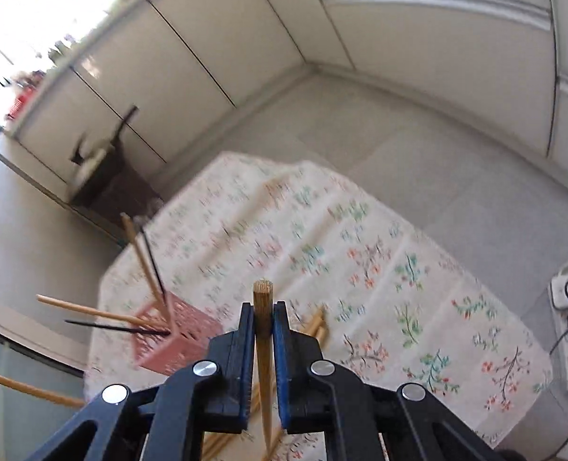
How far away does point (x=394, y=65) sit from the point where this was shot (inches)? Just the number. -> 28.6
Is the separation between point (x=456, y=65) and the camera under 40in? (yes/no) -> yes
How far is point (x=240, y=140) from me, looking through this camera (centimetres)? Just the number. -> 120.6
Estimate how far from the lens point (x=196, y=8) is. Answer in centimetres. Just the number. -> 87.6
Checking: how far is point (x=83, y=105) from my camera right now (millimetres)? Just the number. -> 903
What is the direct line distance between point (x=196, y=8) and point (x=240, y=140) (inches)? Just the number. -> 24.6
